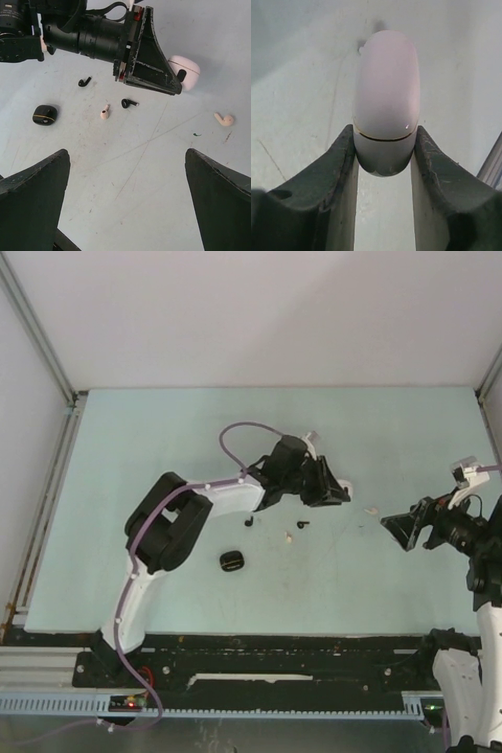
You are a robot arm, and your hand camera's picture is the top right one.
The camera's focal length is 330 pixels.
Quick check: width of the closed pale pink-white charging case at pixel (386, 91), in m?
0.022
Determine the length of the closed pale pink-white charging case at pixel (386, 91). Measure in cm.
5.3
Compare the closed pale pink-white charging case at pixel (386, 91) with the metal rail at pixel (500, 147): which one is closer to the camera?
closed pale pink-white charging case
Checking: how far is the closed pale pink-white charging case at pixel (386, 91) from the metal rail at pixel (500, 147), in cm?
52.2
